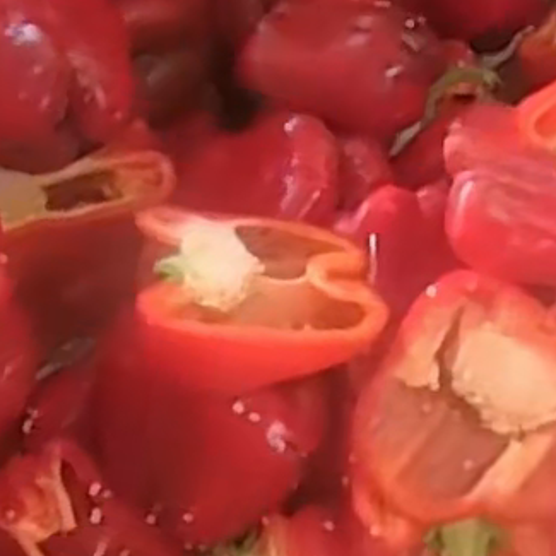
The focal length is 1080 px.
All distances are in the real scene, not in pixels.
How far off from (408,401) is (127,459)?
0.454ft

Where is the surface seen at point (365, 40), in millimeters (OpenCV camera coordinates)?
(43, -118, 535)

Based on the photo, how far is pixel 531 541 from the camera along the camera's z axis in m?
0.444

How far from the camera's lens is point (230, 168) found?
0.543 m

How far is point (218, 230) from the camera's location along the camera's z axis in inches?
18.21

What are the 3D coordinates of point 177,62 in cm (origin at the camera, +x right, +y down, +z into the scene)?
(-5.7, -12.3, 61.6)

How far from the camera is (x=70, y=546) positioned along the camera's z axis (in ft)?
1.693

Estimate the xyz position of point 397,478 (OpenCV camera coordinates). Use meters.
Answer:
(0.050, 0.083, 0.450)

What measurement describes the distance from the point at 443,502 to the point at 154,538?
0.152 m

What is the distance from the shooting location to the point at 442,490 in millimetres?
449

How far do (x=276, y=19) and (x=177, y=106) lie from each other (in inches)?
3.45

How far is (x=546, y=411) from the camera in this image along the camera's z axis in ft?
1.400

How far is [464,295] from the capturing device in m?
0.433

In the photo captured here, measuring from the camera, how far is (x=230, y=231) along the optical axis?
46.3 cm

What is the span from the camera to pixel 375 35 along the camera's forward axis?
53.8cm

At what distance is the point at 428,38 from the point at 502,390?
0.202m

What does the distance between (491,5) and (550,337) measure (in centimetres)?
30.9

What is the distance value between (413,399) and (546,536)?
7.6 centimetres
